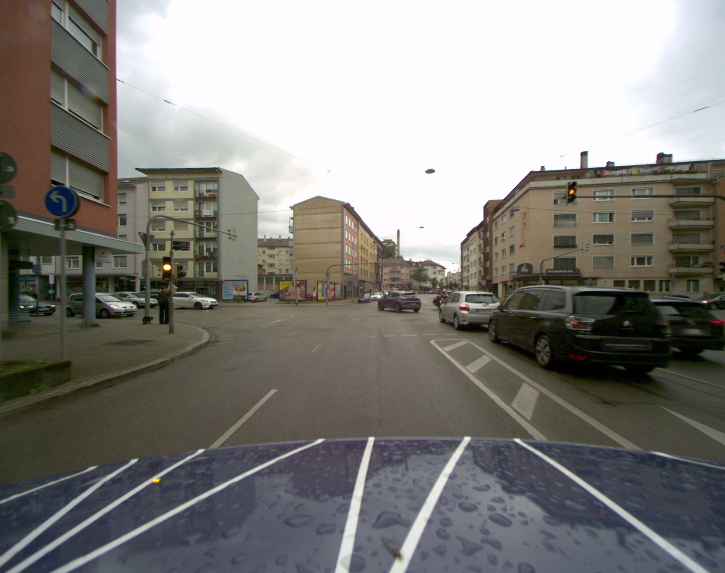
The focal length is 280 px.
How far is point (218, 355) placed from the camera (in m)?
8.33

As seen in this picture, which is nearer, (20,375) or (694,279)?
(20,375)

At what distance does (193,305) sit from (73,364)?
749 inches

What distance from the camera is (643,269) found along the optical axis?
33961mm

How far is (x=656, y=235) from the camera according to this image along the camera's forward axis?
33.8m

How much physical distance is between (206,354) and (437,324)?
9376 mm

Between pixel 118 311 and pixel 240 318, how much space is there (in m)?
7.29

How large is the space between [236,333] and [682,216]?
48.9 meters

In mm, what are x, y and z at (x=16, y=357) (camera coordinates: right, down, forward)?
(-8433, 1747, 7165)

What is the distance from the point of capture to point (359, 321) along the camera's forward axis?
15.2 metres

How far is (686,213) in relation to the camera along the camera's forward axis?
33.9 m

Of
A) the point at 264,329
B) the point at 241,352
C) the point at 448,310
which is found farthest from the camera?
the point at 264,329

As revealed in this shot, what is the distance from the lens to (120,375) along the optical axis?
601cm

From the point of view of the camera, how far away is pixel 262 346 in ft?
31.5

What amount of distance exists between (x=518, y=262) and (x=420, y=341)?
125ft

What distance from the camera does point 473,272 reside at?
69.5 m

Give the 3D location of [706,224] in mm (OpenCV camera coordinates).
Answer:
(41105, -7318, 32729)

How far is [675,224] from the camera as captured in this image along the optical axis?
108ft

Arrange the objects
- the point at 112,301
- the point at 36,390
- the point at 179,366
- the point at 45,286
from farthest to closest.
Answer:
1. the point at 45,286
2. the point at 112,301
3. the point at 179,366
4. the point at 36,390

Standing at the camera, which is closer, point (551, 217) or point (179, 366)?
point (179, 366)

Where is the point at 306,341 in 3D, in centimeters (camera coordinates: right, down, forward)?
(-194, 195, 1000)

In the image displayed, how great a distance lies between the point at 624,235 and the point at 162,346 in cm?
4713

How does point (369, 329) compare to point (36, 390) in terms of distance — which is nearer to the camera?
point (36, 390)
